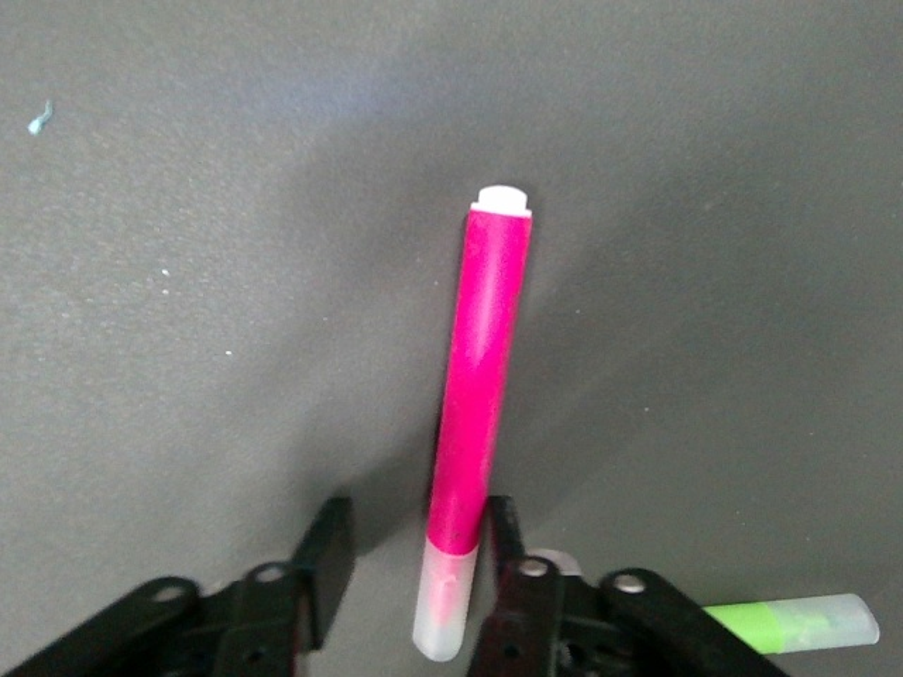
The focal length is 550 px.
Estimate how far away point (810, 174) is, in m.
0.152
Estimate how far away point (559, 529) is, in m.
0.168
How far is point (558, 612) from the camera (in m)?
0.100
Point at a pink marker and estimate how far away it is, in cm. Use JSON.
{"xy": [500, 219], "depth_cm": 13.1}
